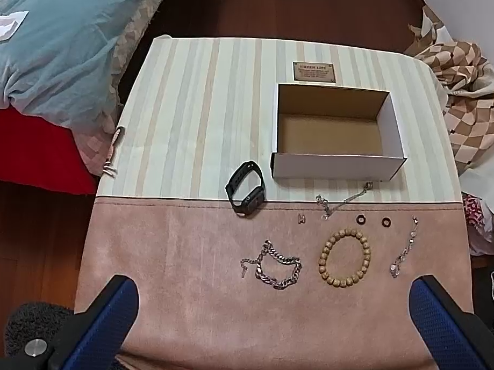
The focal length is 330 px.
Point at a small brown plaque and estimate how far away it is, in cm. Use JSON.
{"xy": [314, 71], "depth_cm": 58.1}
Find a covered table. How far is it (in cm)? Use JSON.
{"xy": [184, 263], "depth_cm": 42.1}
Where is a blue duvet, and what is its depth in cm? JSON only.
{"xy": [17, 32], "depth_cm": 40.6}
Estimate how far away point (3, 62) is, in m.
0.392
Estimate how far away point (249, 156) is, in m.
0.497
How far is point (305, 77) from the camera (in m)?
0.574
